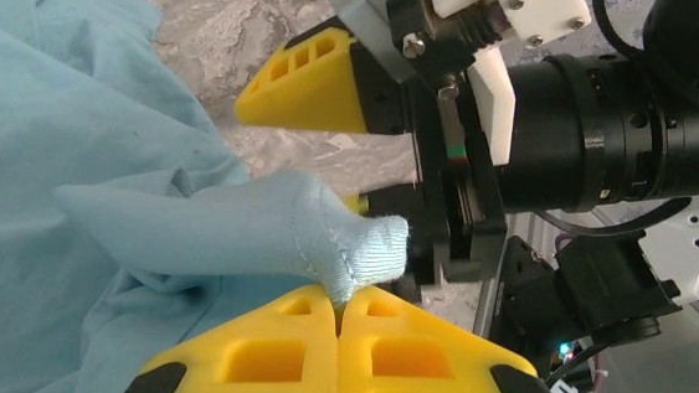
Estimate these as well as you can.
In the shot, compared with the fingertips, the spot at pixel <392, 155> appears higher.
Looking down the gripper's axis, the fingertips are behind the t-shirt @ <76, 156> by 0.199 metres.
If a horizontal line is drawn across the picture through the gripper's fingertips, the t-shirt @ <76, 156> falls above it.
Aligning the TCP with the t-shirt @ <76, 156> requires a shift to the left.
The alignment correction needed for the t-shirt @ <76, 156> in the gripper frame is 0.164 metres to the left and 0.074 metres down.
